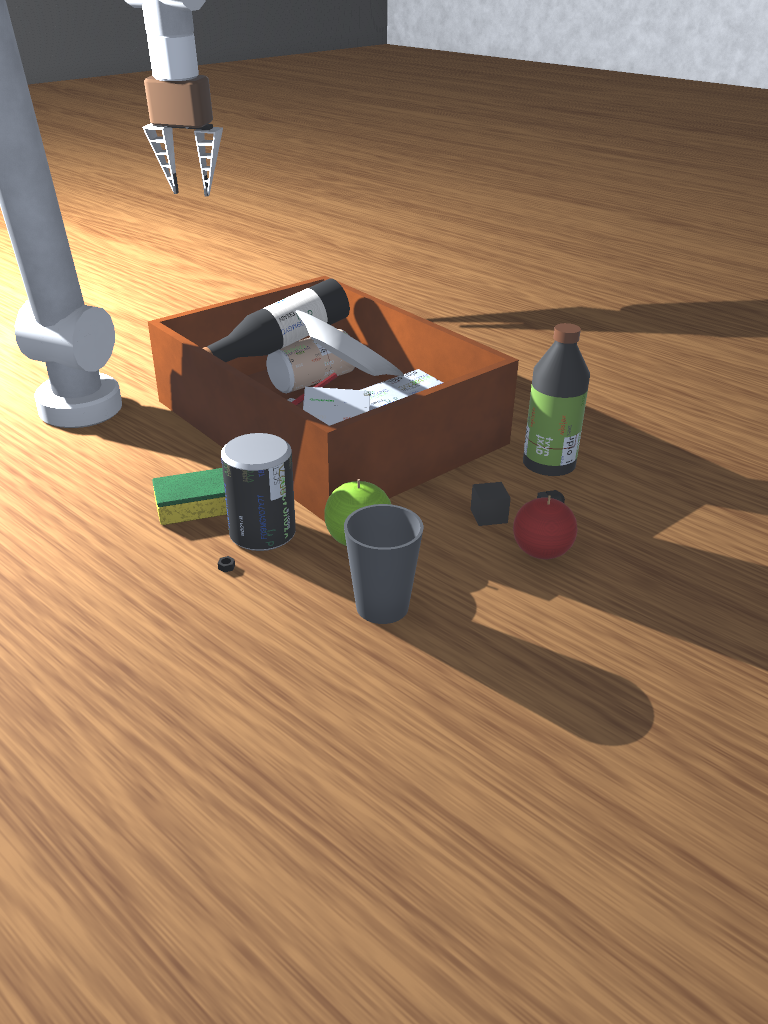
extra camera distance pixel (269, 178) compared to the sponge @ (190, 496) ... 135.1 centimeters
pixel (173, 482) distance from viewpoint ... 101.3 centimeters
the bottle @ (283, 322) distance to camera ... 120.1 centimeters
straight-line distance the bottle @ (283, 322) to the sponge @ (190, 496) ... 33.2 centimeters
